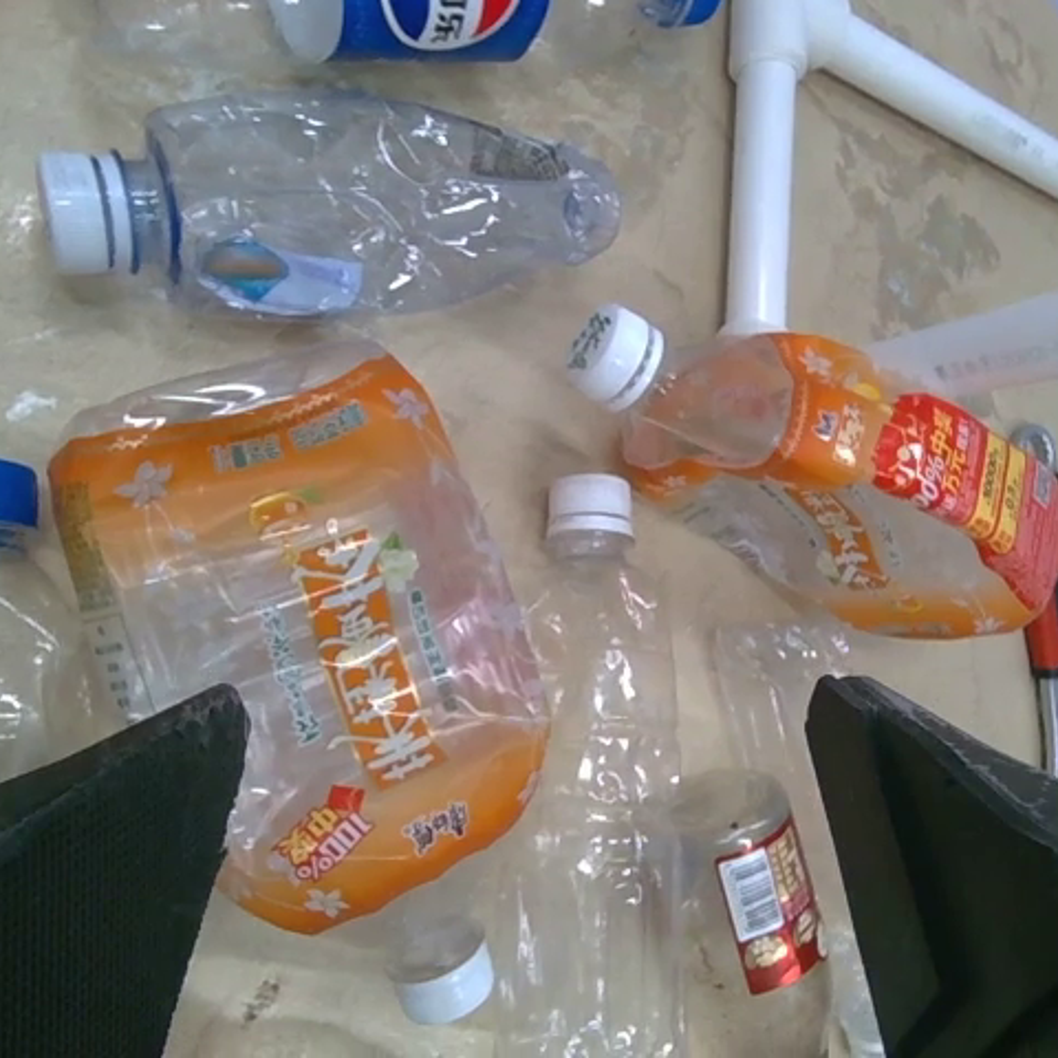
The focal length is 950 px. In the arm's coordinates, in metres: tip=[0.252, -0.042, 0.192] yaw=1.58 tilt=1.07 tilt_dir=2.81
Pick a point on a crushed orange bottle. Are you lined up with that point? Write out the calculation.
Crushed orange bottle: at (307, 618)
Spot straight below the gripper: (325, 676)
Offset right in the image ≈ -0.006 m
Offset up in the image ≈ 0.015 m
Image right, in the arm's axes = (cos(yaw), sin(yaw)) = (cos(1.58), sin(1.58)) = (-0.009, 1.000)
Image up, in the arm's axes = (-sin(yaw), cos(yaw)) = (-1.000, -0.009)
Move = offset right · image right + offset up · image up = -0.006 · (-0.009, 1.000) + 0.015 · (-1.000, -0.009) = (-0.015, -0.006) m
Goal = tip + move = (0.252, -0.042) + (-0.015, -0.006) = (0.237, -0.048) m
Distance to move = √((-0.015)² + (-0.006)²) = 0.016 m
Lined up (within 0.02 m)? 0.016 < 0.02, so yes
